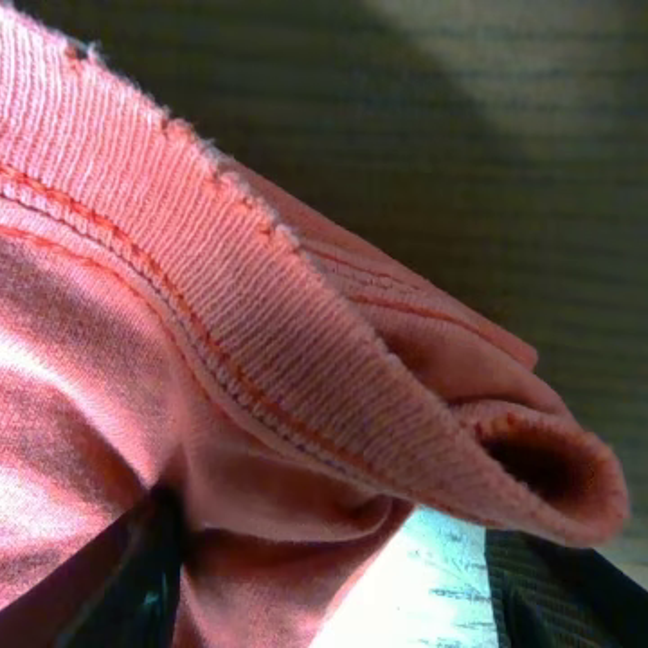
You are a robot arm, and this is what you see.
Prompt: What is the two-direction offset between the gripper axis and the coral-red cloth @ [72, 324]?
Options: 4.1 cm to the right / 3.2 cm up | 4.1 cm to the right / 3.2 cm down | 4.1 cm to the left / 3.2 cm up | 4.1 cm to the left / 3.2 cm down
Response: 4.1 cm to the left / 3.2 cm up

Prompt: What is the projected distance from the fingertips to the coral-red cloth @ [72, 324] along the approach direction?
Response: 1.3 cm

